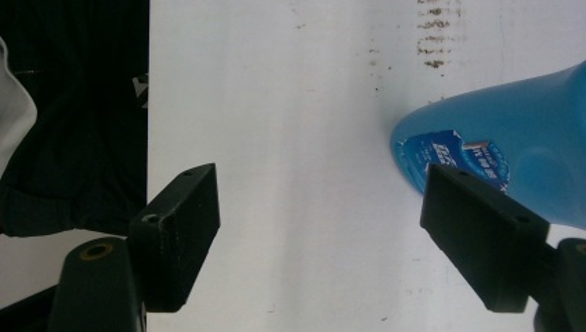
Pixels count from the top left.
The z-distance from the camera to pixel (474,274) is 7.9cm.
Looking through the camera, pixel (380,216) is about 25.4cm away.
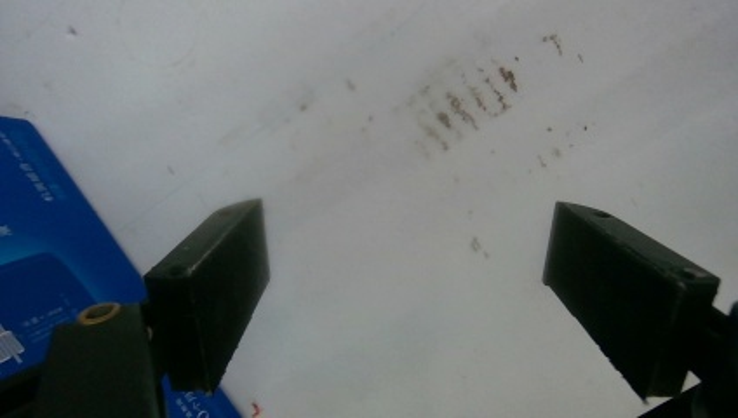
The z-distance from the camera to pixel (94,204) is 24.3cm.
Looking through the camera, pixel (477,232) is about 23.9cm away.
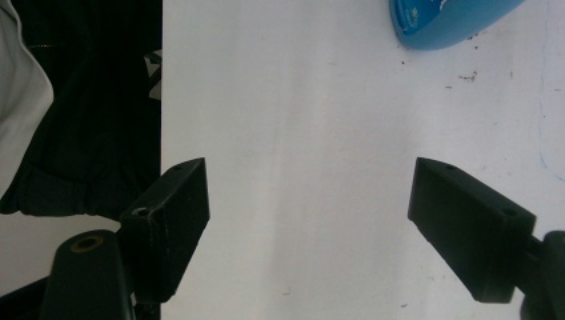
The z-distance from the camera to pixel (20,260) is 88.5cm.
Looking through the camera, pixel (285,23) is about 22.3cm away.
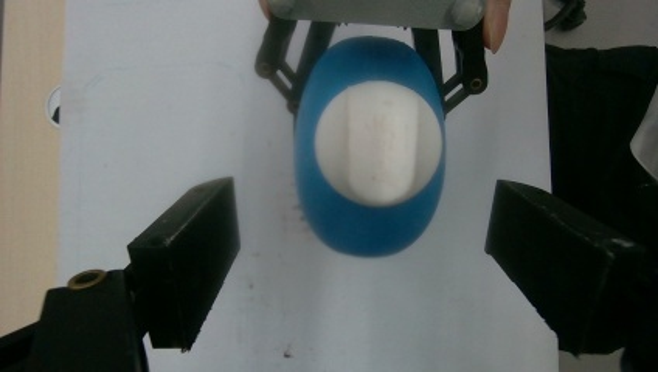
The z-distance from the camera to pixel (255,174) is 34.2cm.
Looking through the camera, pixel (211,349) is about 33.4cm away.
